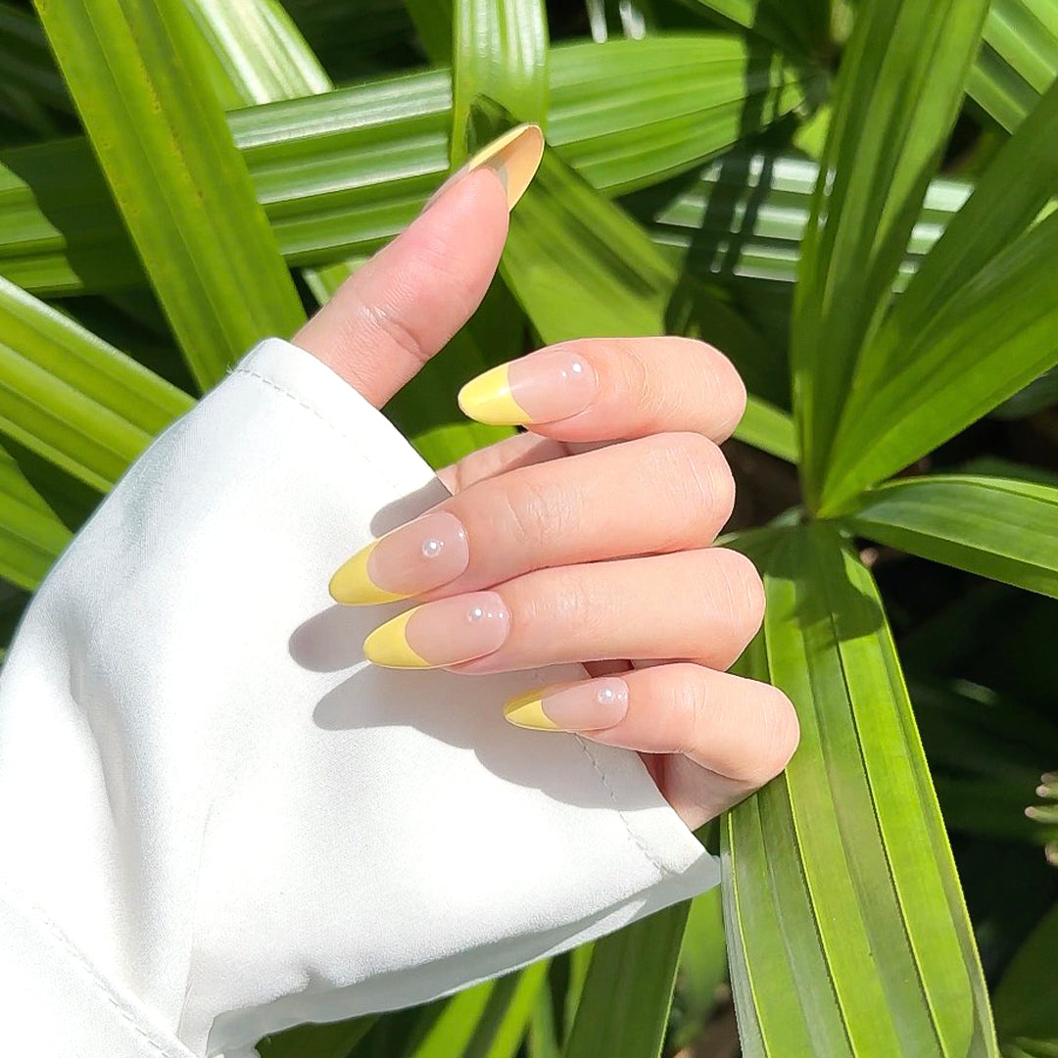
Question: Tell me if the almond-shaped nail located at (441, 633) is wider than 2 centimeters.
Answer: no

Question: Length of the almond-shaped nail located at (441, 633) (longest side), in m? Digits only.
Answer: 0.022

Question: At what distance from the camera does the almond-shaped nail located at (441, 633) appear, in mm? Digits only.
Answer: 207

